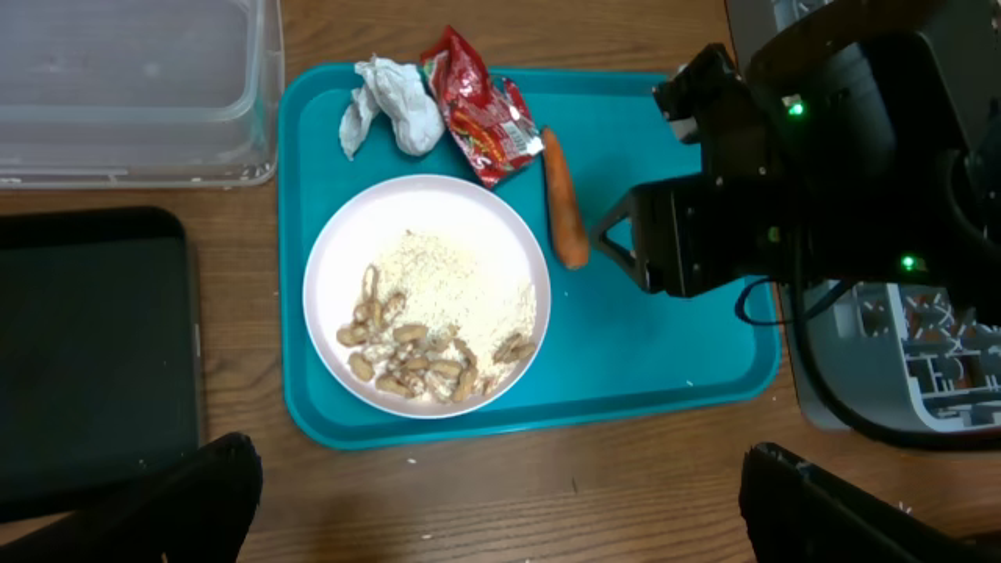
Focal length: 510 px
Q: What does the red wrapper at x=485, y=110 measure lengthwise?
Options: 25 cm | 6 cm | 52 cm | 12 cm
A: 12 cm
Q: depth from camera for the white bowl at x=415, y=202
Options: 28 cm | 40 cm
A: 40 cm
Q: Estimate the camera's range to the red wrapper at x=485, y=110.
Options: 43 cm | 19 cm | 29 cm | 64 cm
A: 43 cm
